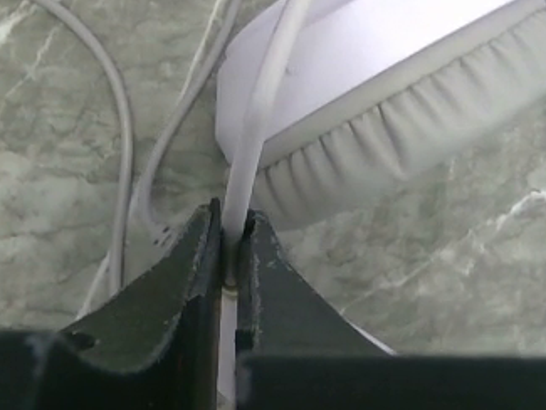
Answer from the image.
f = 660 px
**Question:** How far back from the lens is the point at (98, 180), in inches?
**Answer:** 8.1 inches

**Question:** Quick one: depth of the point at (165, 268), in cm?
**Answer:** 10.6 centimetres

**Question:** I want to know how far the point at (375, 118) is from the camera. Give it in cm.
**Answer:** 14.9 centimetres

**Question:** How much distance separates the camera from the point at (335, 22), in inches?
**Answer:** 5.9 inches

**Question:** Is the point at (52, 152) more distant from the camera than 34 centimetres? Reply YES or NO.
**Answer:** NO

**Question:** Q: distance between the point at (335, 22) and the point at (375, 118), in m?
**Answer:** 0.024 metres

